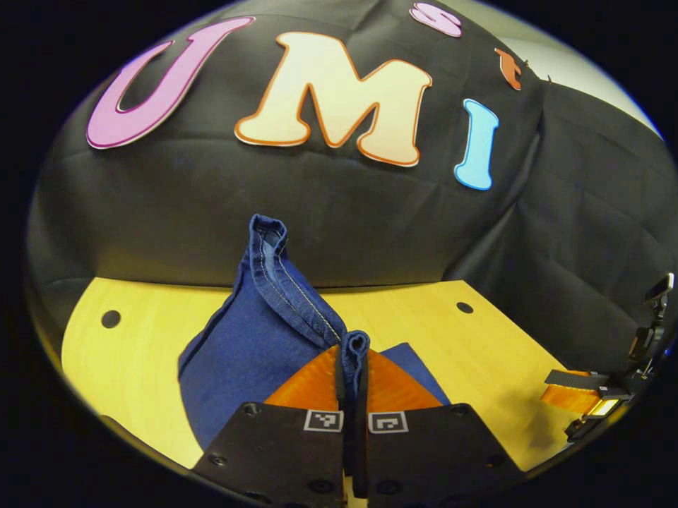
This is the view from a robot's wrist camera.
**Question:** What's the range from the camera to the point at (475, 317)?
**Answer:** about 49.2 cm

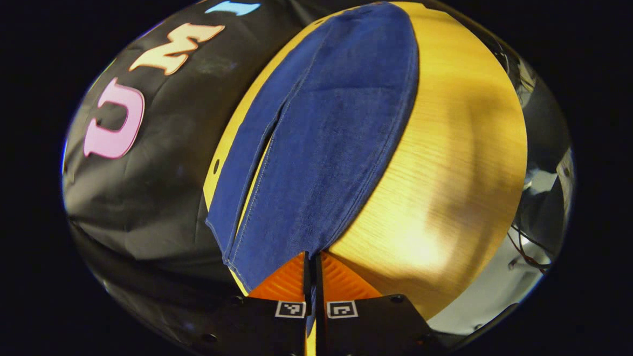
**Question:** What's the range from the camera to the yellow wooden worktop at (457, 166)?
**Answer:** about 8.5 cm

